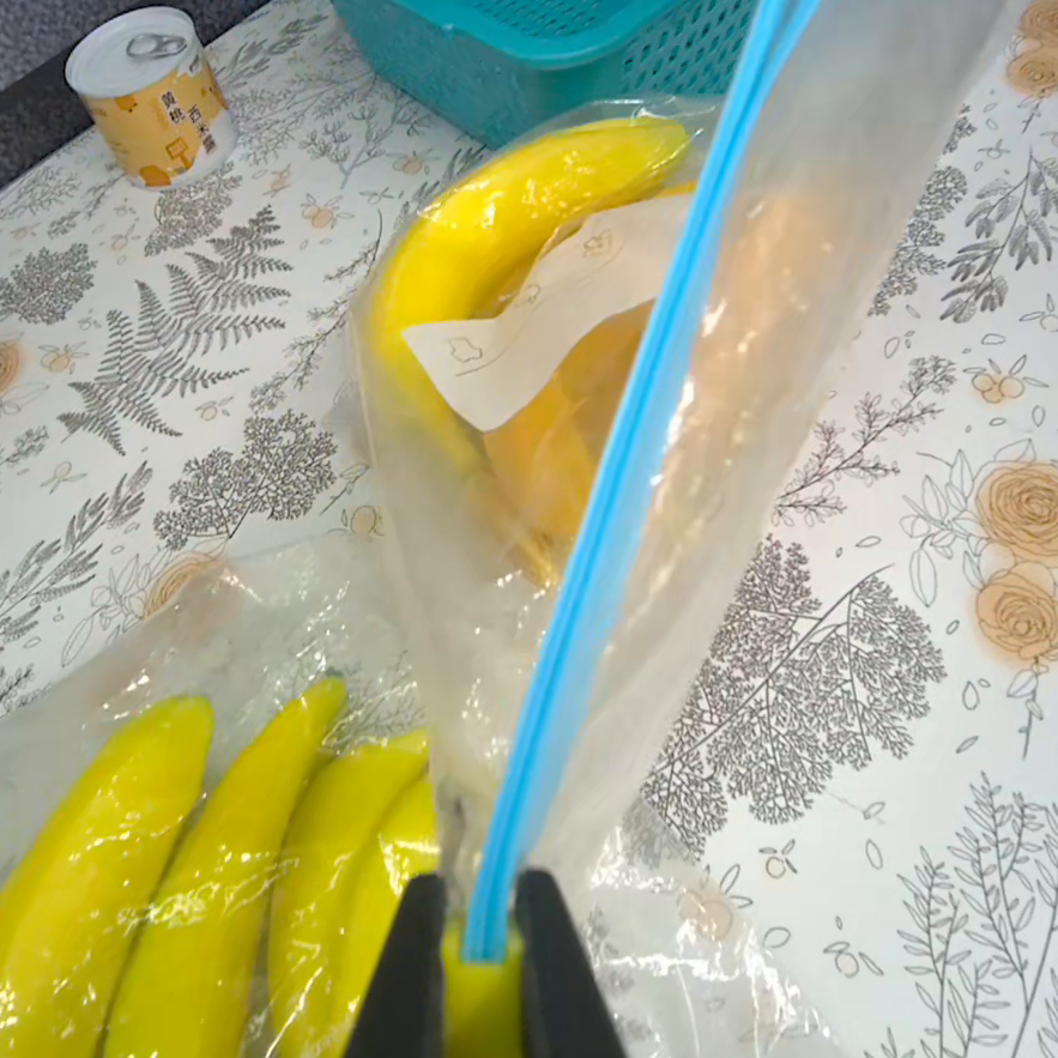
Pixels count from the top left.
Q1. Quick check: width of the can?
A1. 2.7 inches

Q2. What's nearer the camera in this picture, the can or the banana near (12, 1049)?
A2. the banana

